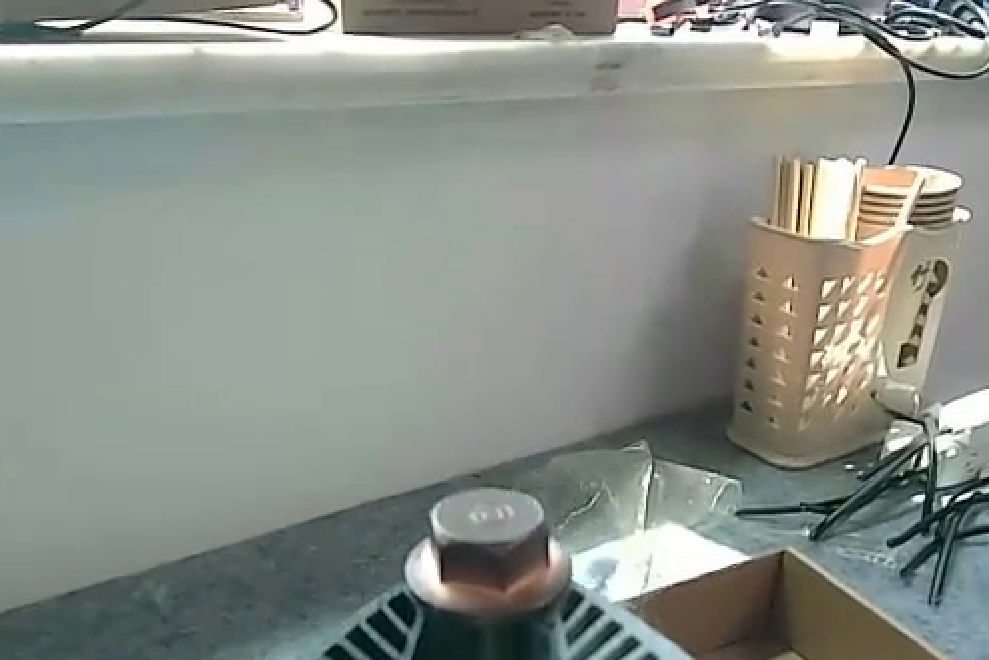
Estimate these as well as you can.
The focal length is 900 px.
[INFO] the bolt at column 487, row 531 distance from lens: 0.111m
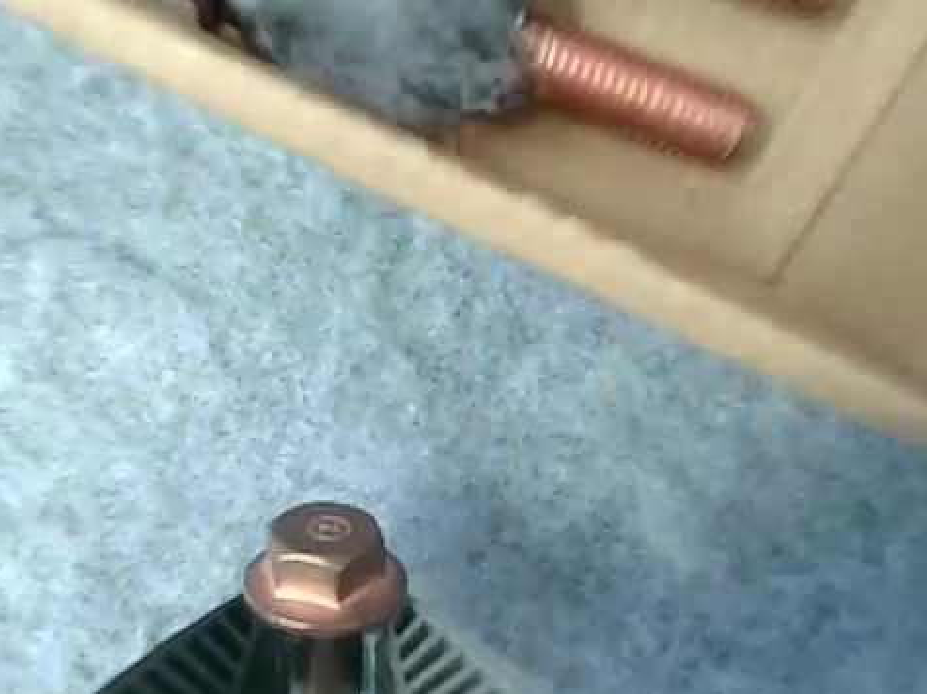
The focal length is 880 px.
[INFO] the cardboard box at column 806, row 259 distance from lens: 0.120m
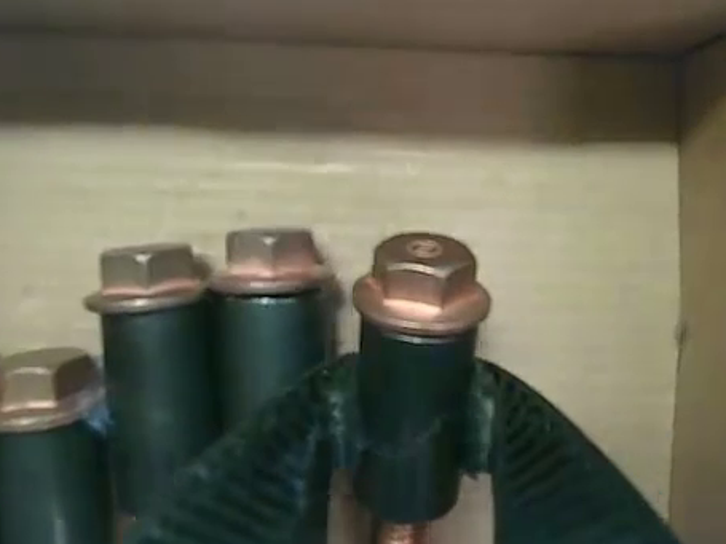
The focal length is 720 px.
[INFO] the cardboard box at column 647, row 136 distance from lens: 0.136m
